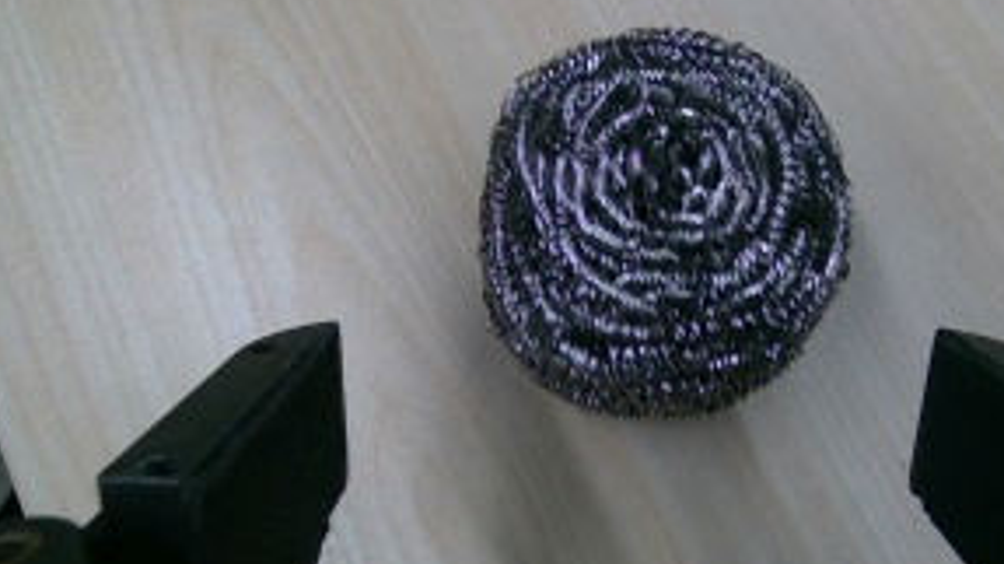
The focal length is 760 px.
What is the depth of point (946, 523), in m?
0.09
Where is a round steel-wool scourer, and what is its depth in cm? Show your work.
Pixel: (666, 215)
Edge pixels: (664, 29), (664, 415)
Span in pixels = 415 - 29 = 386 px
Actual span ≈ 5.9 cm
Distance = focal length · actual span / span in pixels = 760 · 5.9 / 386 = 11.6 cm
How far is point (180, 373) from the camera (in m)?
0.14
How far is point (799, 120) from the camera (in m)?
0.11
